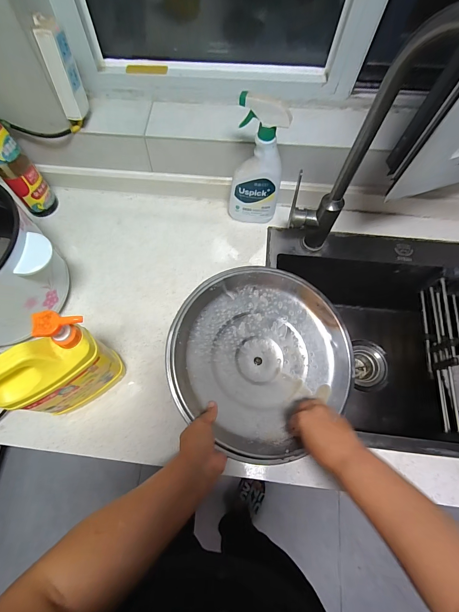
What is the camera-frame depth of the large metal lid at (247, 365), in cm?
52.7
